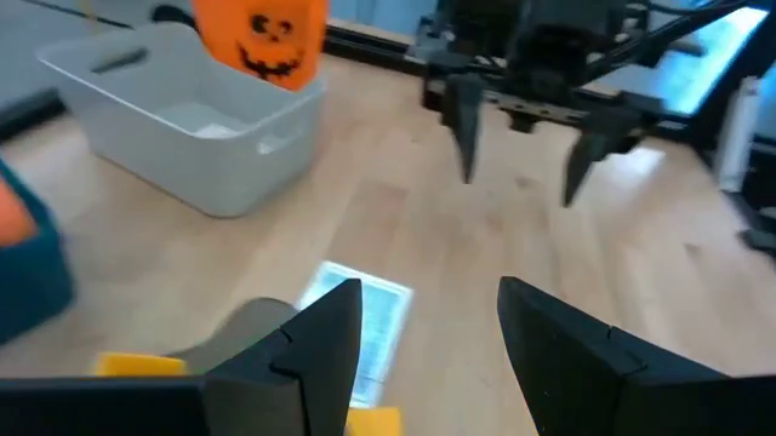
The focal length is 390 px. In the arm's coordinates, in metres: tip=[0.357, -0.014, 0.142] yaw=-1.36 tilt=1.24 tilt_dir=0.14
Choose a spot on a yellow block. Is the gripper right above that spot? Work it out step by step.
Yellow block: at (370, 418)
Going straight down, the gripper lands: below the image
Gap right in the image ~ 0.000 m
Gap up in the image ~ 0.016 m
Image right, in the arm's axes = (cos(yaw), sin(yaw)) = (cos(-1.36), sin(-1.36)) = (0.209, -0.978)
Image up, in the arm's axes = (-sin(yaw), cos(yaw)) = (0.978, 0.209)
Move = gap right * image right + gap up * image up = 0.000 * (0.209, -0.978) + 0.016 * (0.978, 0.209) = (0.016, 0.003) m
Target = tip + move = (0.357, -0.014) + (0.016, 0.003) = (0.373, -0.011) m
Distance to move = sqrt(0.016**2 + 0.003**2) = 0.016 m
Lined up (within 0.02 m)? 0.016 < 0.02, so yes
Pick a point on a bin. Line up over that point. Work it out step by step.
Bin: at (165, 96)
Going straight down, the gripper lands: below the image
Gap right in the image ~ -0.235 m
Gap up in the image ~ 0.340 m
Image right, in the arm's axes = (cos(yaw), sin(yaw)) = (cos(-1.36), sin(-1.36)) = (0.209, -0.978)
Image up, in the arm's axes = (-sin(yaw), cos(yaw)) = (0.978, 0.209)
Move = gap right * image right + gap up * image up = -0.235 * (0.209, -0.978) + 0.340 * (0.978, 0.209) = (0.283, 0.301) m
Target = tip + move = (0.357, -0.014) + (0.283, 0.301) = (0.640, 0.287) m
Distance to move = sqrt(0.283**2 + 0.301**2) = 0.413 m
Lined up before moving (within 0.02 m)? 0.413 >= 0.02, so no
